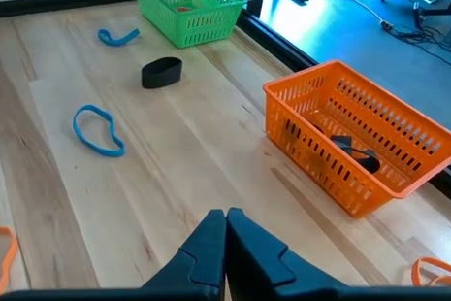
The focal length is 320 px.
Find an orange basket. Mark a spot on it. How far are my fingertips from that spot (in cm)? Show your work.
Where the fingertips would meet: pixel (228, 221), depth ≈ 10.9 cm
Orange basket: pixel (367, 139), depth ≈ 33.4 cm
Ahead = object depth − fingertip depth = 33.4 − 10.9 = 22.5 cm
Right of the fingertips ≈ 16.9 cm
Down from the fingertips ≈ -4.9 cm
Straight-line distance = √(ahead² + right² + down²) = √(22.5² + 16.9² + (-4.9)²) = 28.6 cm
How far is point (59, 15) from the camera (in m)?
0.471
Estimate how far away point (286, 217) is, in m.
0.271
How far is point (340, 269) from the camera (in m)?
0.244
